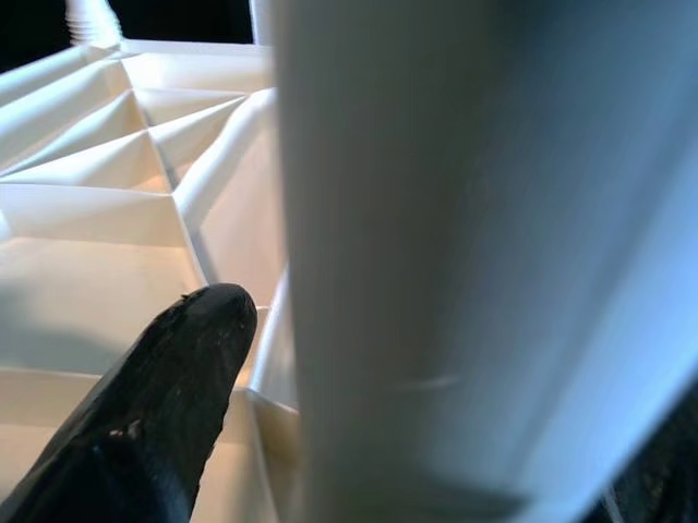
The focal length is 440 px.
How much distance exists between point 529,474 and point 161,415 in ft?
0.178

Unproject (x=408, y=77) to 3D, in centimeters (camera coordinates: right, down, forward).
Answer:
(1.1, -3.3, 8.1)

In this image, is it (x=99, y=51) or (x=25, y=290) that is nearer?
(x=25, y=290)

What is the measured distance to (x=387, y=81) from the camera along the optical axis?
0.278ft

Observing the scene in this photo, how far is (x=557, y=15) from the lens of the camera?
0.229ft

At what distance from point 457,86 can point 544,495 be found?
0.214 feet

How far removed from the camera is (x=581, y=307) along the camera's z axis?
6.7 cm

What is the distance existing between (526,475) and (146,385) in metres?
0.057

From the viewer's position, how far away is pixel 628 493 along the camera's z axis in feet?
0.200

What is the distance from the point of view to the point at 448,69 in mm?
76

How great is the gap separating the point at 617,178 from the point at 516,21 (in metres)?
0.030

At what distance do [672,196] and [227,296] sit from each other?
0.082 meters

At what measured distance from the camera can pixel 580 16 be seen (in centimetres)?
6.9

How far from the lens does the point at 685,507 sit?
0.062m

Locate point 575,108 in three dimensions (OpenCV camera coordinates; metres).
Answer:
(0.036, -0.023, 0.069)

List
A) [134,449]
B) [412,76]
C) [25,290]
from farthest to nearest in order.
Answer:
[25,290] → [412,76] → [134,449]

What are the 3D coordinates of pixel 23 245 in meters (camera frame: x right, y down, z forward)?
(-0.158, -0.003, 0.210)

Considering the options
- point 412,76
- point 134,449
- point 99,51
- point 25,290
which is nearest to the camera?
point 134,449

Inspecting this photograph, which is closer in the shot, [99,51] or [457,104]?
[457,104]

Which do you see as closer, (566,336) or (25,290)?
(566,336)

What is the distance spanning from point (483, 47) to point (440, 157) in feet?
0.062

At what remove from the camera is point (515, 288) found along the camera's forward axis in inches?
2.74

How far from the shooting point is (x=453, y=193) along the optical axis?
0.076 meters
